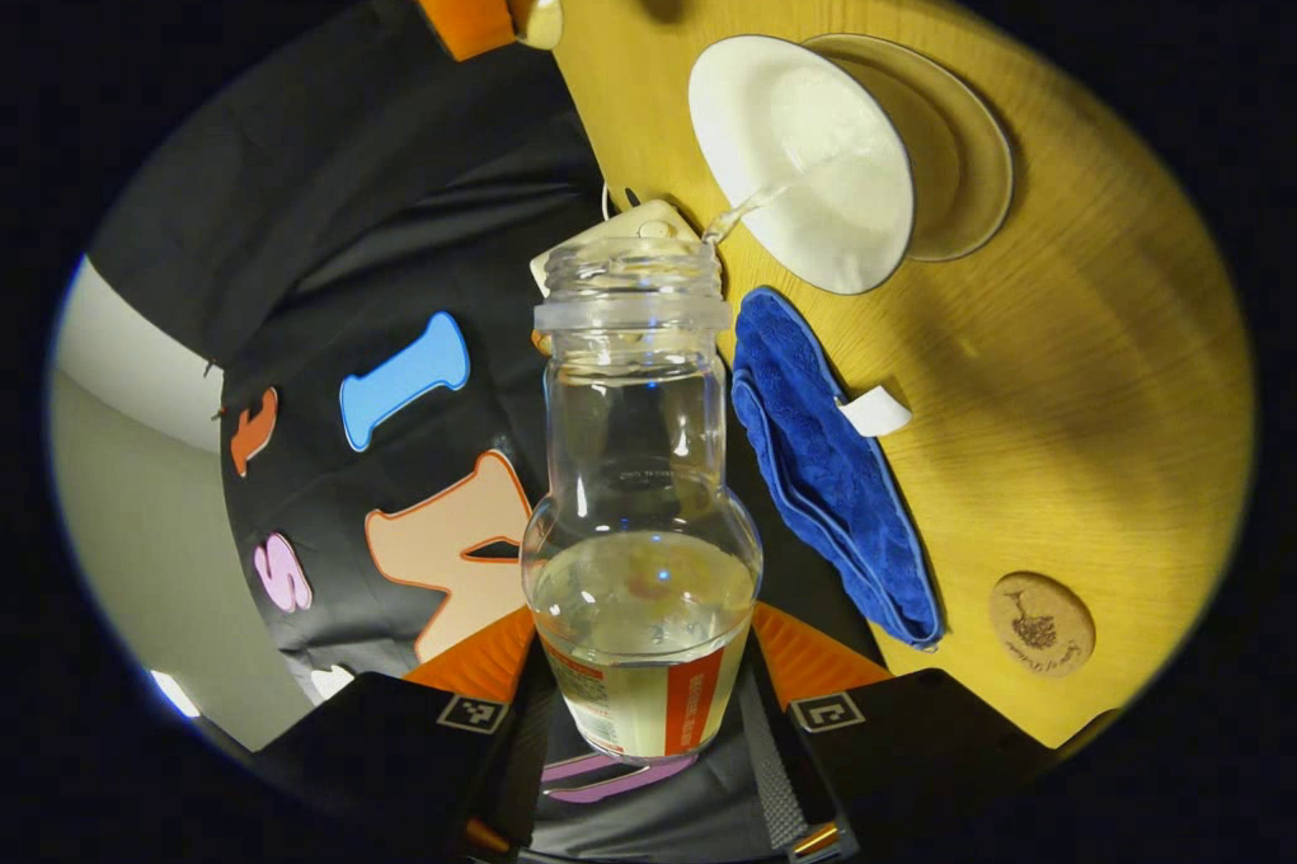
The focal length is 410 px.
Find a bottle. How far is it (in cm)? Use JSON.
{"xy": [640, 552], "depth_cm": 8.6}
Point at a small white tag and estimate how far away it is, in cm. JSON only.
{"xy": [878, 416], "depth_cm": 20.3}
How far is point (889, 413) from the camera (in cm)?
19.5
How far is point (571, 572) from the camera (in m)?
0.088
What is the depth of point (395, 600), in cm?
44.4
